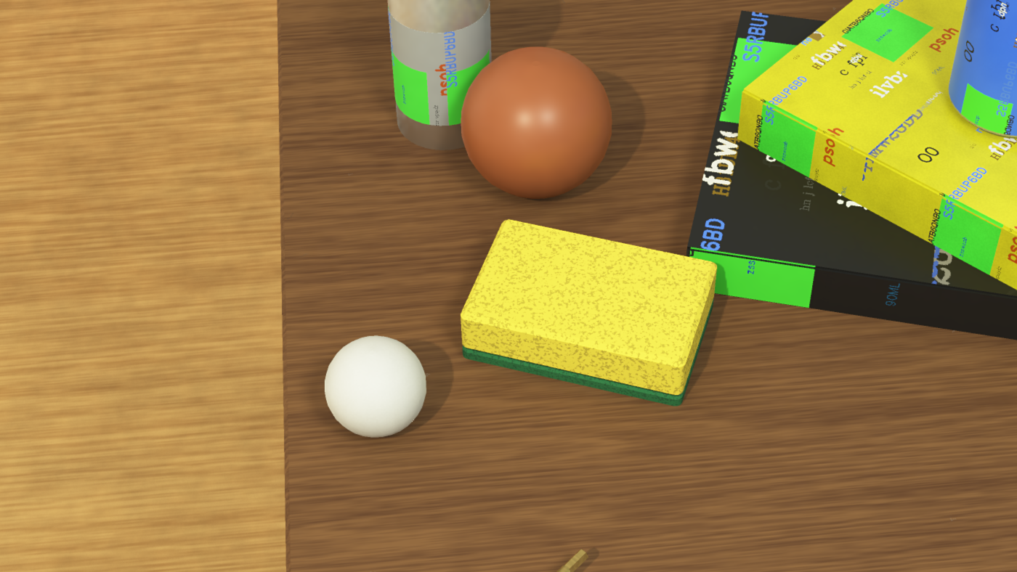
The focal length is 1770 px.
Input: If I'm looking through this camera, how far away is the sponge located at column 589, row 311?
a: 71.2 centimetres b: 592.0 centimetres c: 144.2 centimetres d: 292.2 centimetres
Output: a
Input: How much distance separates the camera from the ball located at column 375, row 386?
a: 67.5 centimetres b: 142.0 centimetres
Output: a
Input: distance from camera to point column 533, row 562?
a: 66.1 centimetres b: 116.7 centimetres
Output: a
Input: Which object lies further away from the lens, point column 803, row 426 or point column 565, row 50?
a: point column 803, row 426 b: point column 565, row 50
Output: b
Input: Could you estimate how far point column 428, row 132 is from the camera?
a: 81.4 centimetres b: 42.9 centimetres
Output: a
